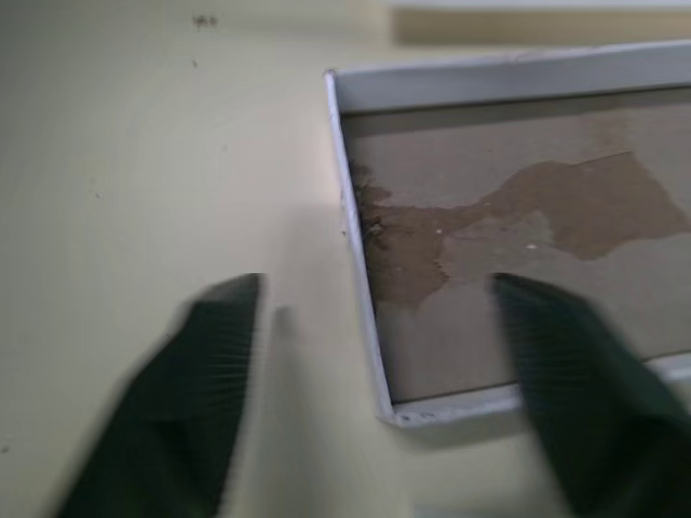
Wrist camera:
[request] The stiff white box at (518, 237) is how far from the camera?
[reply] 126 millimetres
[request] depth of the spot at (251, 366)
[reply] 87 millimetres
[request] distance camera the spot at (663, 136)
[reply] 142 millimetres
